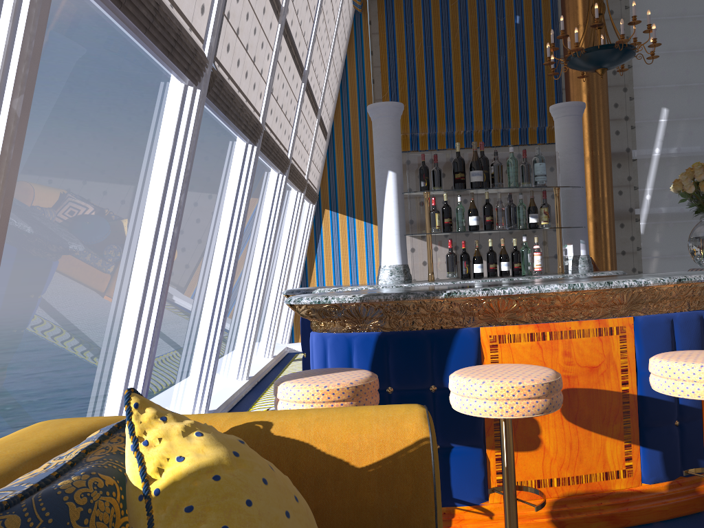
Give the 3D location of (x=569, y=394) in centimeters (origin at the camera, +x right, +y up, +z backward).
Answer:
(87, -53, -260)

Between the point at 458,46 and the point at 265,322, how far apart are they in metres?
6.74

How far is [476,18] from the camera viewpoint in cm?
902

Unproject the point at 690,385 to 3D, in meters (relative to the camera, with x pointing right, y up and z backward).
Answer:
(1.12, -0.40, -2.11)

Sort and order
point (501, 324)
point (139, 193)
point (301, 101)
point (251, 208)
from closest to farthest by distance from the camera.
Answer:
point (501, 324), point (301, 101), point (139, 193), point (251, 208)

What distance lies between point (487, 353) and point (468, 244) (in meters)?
1.48

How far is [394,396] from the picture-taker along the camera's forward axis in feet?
8.41

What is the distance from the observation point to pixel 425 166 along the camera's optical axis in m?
3.82

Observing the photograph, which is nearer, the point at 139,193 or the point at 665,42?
the point at 665,42

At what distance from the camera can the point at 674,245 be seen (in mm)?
8991

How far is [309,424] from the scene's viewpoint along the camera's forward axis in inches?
54.5

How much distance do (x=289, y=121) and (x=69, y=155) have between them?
59.7ft

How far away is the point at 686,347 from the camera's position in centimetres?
273

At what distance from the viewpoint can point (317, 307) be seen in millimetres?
2582

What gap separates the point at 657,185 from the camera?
8.99 m

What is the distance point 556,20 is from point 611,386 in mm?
7822

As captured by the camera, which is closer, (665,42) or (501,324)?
(501,324)

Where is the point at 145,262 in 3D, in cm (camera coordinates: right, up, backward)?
(-114, 4, -317)

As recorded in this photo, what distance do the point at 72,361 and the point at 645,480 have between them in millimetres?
21506

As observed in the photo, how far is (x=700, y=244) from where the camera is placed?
294 centimetres

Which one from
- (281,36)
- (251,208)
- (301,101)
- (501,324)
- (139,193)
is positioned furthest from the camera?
(251,208)

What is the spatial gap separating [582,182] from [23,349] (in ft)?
67.4

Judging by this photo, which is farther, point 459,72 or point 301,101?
point 459,72
